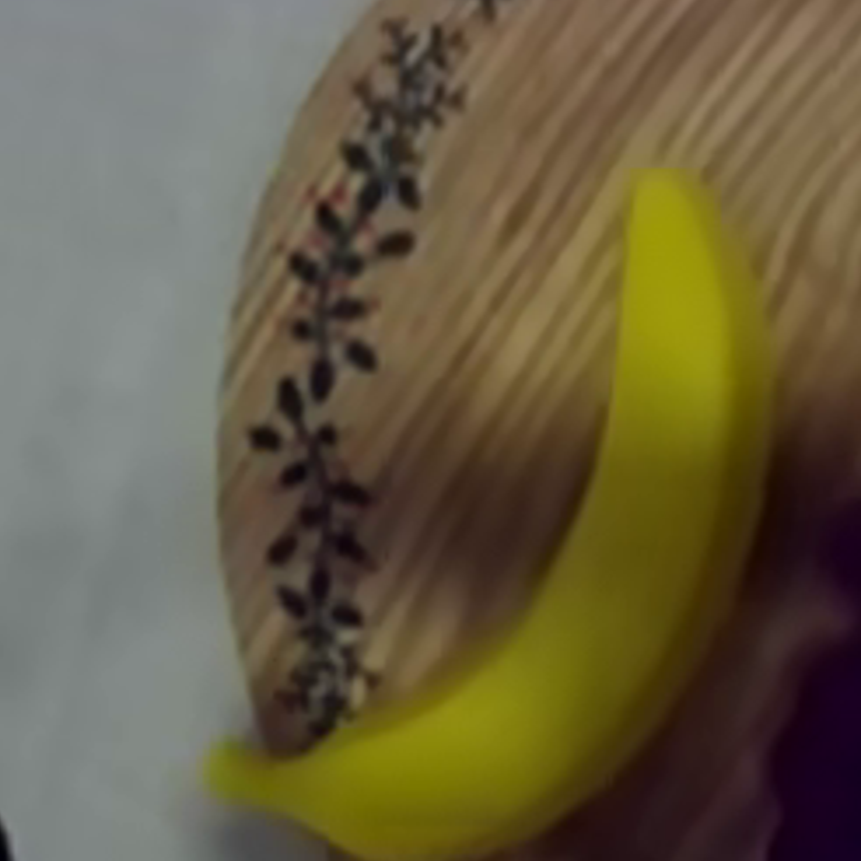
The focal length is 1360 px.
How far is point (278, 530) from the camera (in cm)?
29.0
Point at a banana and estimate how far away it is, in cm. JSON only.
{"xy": [614, 558], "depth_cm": 24.3}
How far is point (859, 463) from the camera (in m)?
0.261
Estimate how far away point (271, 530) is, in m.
0.290
